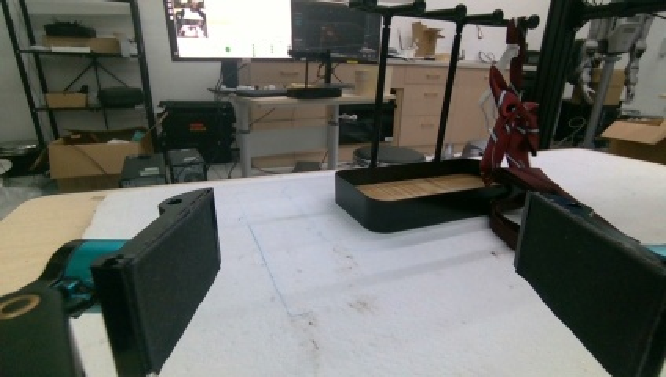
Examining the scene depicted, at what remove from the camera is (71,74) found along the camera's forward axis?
2.586 metres

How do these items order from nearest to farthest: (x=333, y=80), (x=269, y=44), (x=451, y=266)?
(x=451, y=266) < (x=269, y=44) < (x=333, y=80)

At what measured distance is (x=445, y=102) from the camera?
0.400m

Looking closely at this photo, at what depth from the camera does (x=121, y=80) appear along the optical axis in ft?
8.867

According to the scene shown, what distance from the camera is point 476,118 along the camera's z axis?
316.0 centimetres

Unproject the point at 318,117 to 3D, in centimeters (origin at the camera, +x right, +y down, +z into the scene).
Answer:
(-10.4, -52.6, 256.1)

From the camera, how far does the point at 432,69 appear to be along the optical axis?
2802 mm

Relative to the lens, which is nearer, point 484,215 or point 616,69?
point 484,215

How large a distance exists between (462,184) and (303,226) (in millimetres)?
204

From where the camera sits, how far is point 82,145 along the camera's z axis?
2.053m

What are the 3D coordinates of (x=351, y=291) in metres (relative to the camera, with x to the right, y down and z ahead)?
(0.012, 0.066, 0.215)

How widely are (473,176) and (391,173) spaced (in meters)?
0.113

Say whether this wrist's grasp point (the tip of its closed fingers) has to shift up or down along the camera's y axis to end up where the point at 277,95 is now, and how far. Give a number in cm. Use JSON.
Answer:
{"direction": "up", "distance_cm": 41.7}

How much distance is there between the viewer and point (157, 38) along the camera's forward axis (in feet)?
8.690

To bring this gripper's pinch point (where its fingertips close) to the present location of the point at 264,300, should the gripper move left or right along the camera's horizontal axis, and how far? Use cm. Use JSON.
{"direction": "left", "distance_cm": 5.1}

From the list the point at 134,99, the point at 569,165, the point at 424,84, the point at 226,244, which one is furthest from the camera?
the point at 424,84

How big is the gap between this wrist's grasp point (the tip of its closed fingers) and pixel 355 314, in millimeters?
107

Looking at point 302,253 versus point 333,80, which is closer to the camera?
point 302,253

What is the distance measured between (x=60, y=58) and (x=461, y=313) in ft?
10.866

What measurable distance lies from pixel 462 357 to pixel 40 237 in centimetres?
36.2

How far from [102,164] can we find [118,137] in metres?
0.324

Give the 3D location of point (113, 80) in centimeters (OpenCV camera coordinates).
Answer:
(-173.8, -84.6, 269.0)

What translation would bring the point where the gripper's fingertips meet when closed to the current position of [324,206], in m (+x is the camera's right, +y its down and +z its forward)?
(-0.018, 0.013, 0.232)

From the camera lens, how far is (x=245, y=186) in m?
0.395

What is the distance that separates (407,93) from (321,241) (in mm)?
2729

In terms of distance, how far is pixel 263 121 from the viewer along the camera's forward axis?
2566 mm

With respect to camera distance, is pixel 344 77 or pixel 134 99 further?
pixel 134 99
